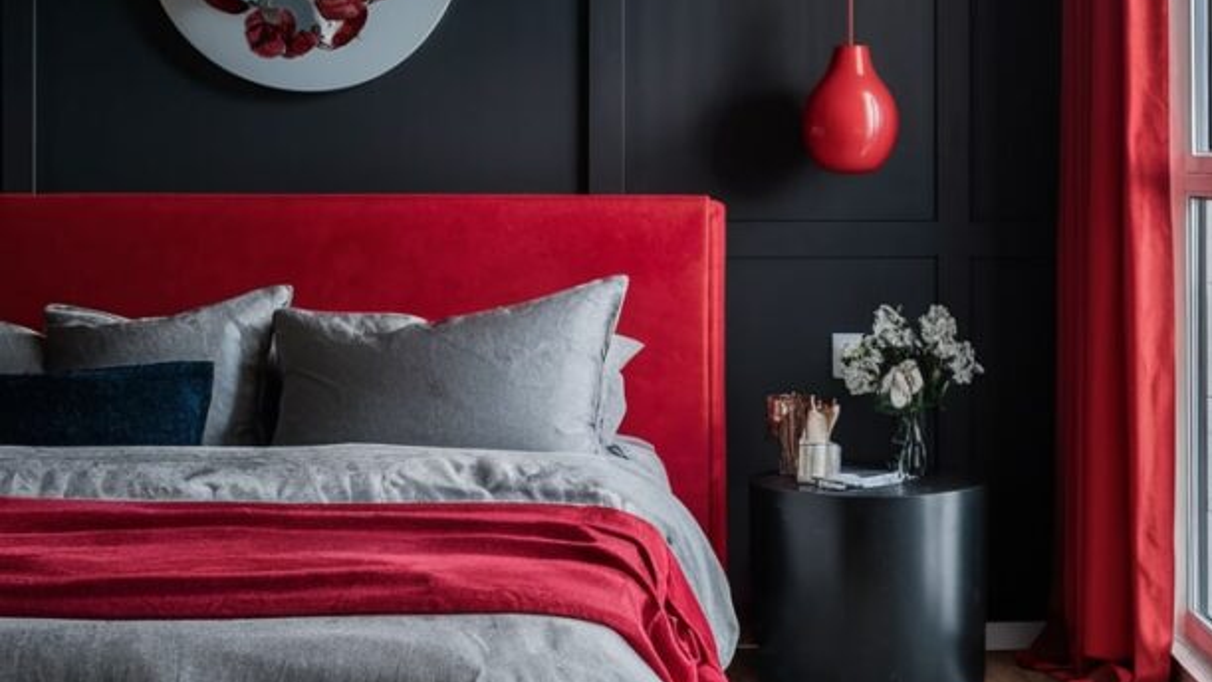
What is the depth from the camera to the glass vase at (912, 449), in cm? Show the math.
Edge pixels: (912, 407), (912, 482)
Real size across the line of sight ≈ 17.0 cm
Apparent size = 482 - 407 = 75 px
Focal length ≈ 1820 px
Distance = focal length · real size / apparent size = 1820 · 17.0 / 75 = 412.5 cm
